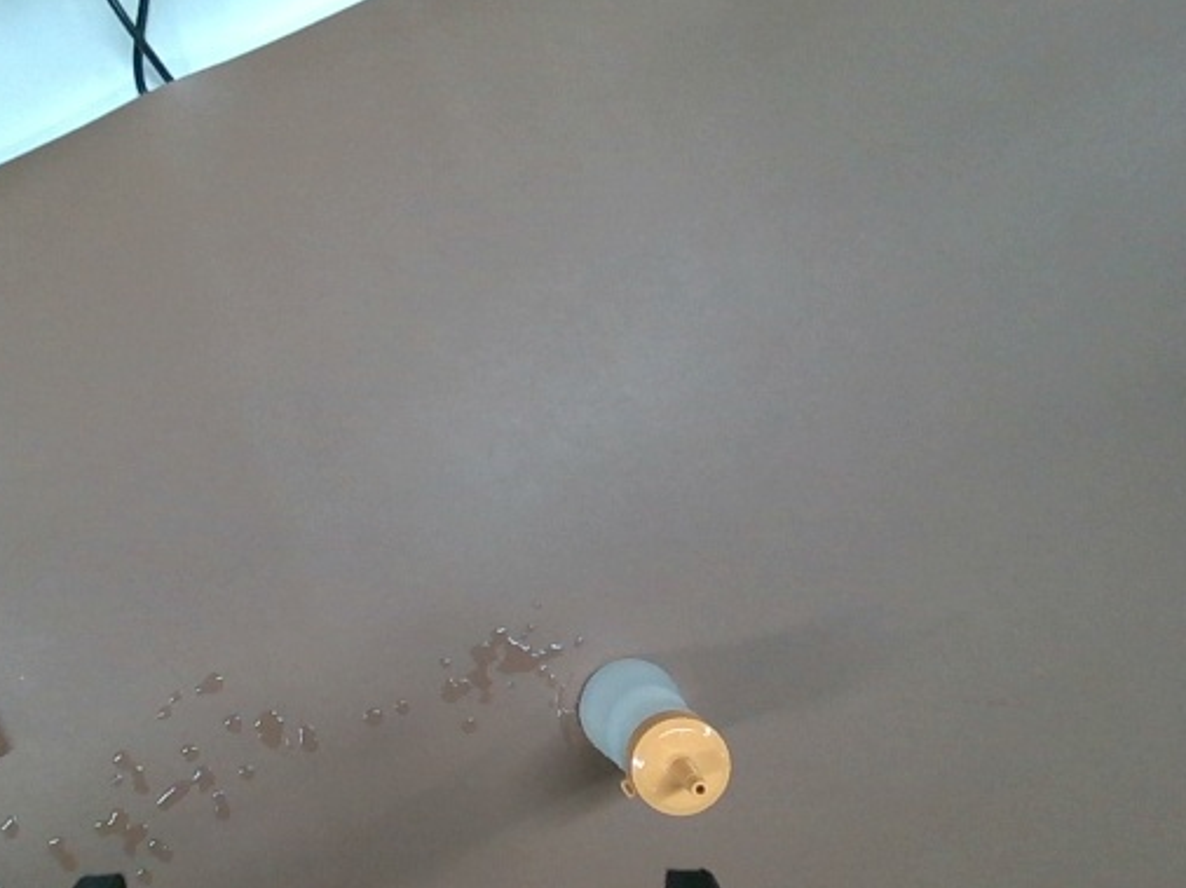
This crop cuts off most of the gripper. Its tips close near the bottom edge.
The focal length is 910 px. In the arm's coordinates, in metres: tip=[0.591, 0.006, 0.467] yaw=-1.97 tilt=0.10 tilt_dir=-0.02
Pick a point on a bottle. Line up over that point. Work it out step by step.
Bottle: pixel (671, 755)
Where the gripper would land: (464, 623)
Offset right in the image ≈ 0.112 m
Offset up in the image ≈ -0.055 m
Image right, in the arm's axes = (cos(yaw), sin(yaw)) = (cos(-1.97), sin(-1.97)) = (-0.389, -0.921)
Image up, in the arm's axes = (-sin(yaw), cos(yaw)) = (0.921, -0.389)
Move = offset right × image right + offset up × image up = 0.112 × (-0.389, -0.921) + (-0.055) × (0.921, -0.389) = (-0.094, -0.082) m
New position = tip + move = (0.591, 0.006) + (-0.094, -0.082) = (0.497, -0.076) m
Length of the move = √((-0.094)² + (-0.082)²) = 0.125 m
Lined up before the move (within 0.02 m)? 0.125 ≥ 0.02, so no
